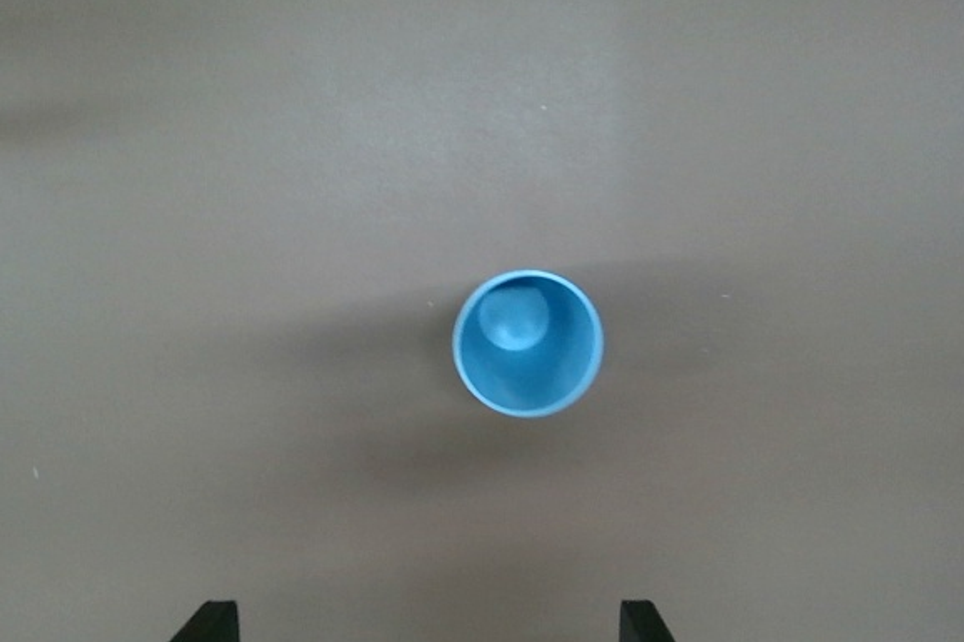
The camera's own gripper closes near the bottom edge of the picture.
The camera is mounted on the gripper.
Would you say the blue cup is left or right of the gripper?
To bring the tool in line with the blue cup, nudge it right.
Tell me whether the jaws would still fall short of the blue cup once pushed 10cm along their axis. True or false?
True
